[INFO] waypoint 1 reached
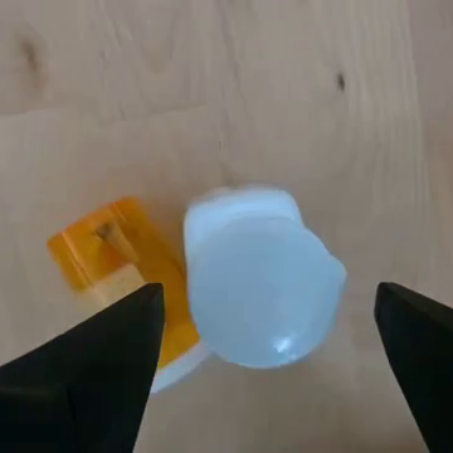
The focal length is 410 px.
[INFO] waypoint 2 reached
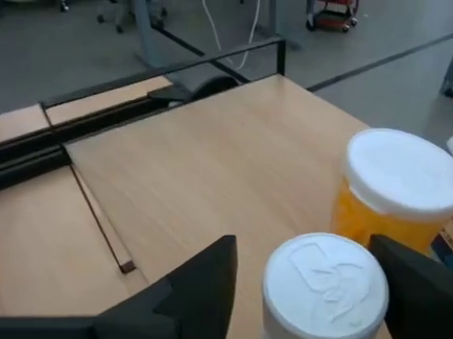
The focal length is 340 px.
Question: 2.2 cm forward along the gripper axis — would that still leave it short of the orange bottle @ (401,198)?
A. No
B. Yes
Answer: A. No

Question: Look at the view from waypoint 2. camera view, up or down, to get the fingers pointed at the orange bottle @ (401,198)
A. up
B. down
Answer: A. up

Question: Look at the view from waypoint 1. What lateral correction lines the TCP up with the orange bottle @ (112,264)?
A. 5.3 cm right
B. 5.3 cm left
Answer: B. 5.3 cm left

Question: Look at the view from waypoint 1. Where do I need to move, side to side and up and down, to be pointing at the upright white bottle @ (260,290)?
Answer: 0.3 cm left, 0.4 cm up

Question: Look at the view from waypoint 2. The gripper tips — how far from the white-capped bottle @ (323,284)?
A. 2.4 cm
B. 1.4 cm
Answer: A. 2.4 cm

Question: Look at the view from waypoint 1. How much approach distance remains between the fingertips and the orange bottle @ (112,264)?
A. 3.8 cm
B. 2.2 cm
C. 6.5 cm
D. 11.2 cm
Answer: A. 3.8 cm

